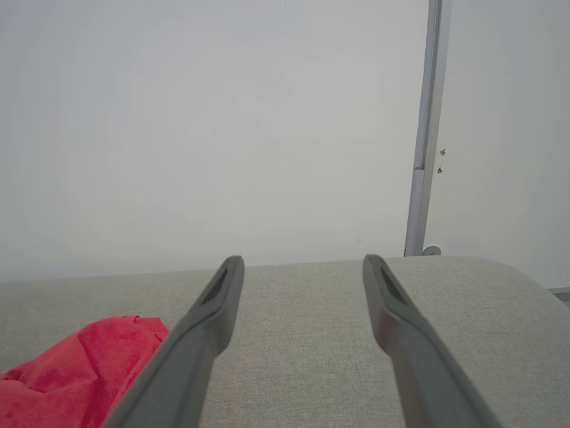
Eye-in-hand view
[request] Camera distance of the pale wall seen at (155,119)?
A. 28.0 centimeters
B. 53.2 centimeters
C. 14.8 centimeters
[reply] B. 53.2 centimeters
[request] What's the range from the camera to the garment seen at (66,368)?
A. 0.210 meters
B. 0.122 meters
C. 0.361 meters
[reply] A. 0.210 meters
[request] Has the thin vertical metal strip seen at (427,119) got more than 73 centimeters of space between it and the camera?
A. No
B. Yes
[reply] A. No
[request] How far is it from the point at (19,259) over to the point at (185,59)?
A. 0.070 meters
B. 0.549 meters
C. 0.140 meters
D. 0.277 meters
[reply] B. 0.549 meters
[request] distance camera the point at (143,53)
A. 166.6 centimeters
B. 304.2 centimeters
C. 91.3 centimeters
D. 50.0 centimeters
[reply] D. 50.0 centimeters
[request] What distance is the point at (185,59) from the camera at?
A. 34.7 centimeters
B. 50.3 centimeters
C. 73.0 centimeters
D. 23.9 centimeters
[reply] B. 50.3 centimeters
